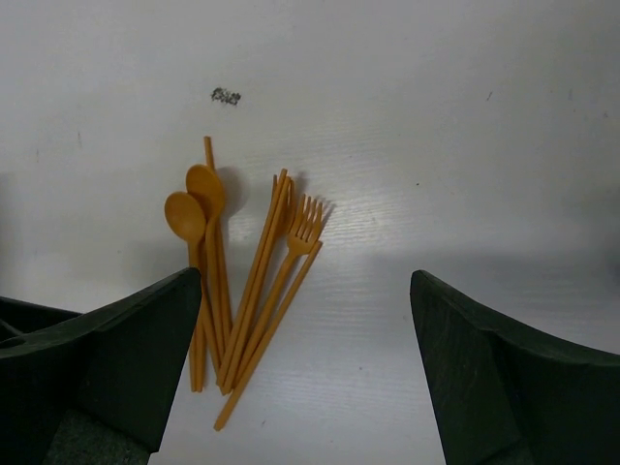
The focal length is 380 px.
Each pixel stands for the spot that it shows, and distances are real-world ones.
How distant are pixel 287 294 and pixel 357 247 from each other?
0.225 ft

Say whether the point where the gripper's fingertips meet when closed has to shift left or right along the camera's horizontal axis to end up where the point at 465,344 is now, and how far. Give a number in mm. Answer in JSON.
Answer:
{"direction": "right", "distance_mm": 42}

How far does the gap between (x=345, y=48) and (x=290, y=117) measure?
6.5cm

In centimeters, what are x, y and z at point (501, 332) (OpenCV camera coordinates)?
(4.1, 2.3, 8.4)

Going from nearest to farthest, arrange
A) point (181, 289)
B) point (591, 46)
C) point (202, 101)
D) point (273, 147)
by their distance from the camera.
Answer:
point (181, 289) → point (591, 46) → point (273, 147) → point (202, 101)

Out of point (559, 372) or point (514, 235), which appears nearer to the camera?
point (559, 372)

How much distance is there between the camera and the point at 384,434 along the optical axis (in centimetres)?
27.6

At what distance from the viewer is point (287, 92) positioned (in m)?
0.300

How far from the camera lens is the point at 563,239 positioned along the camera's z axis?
236 mm

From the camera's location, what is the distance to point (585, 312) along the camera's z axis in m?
0.232

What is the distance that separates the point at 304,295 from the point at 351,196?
85mm

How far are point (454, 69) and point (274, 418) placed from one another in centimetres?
29.7

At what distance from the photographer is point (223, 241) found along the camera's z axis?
0.322 meters

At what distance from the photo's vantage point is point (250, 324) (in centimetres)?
30.8

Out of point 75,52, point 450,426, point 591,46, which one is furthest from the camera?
point 75,52

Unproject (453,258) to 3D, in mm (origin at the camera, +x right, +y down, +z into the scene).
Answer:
(92, 19, 258)

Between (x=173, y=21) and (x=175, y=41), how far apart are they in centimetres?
1.8

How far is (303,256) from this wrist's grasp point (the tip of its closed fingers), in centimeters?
14.7

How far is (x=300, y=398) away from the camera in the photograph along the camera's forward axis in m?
0.299

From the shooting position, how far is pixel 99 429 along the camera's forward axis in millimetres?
82

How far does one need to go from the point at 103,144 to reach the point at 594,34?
406 millimetres

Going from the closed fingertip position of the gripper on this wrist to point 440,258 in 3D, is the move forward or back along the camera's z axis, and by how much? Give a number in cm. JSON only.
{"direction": "forward", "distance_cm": 11.2}

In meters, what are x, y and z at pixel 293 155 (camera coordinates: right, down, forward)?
(-0.020, -0.058, 0.299)

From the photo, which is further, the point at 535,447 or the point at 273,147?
the point at 273,147

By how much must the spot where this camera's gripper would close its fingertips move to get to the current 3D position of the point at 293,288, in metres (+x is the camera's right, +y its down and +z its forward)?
(-0.014, 0.027, 0.148)

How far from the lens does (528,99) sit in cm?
24.1
